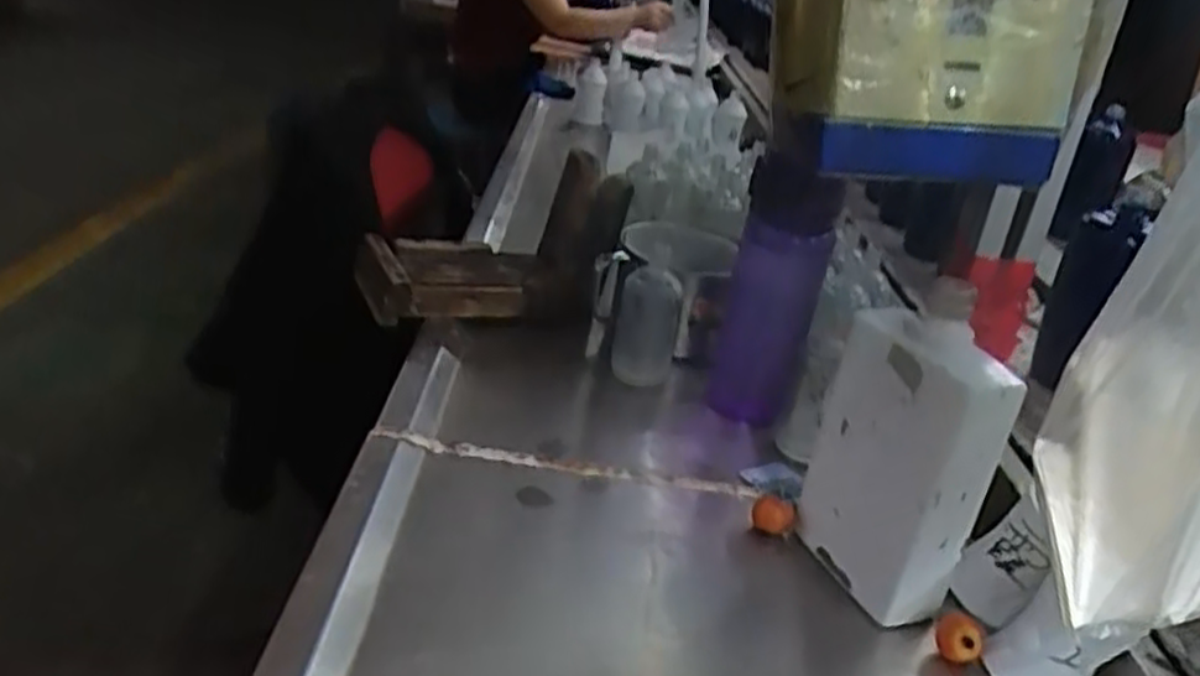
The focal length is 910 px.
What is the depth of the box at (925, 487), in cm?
57.2
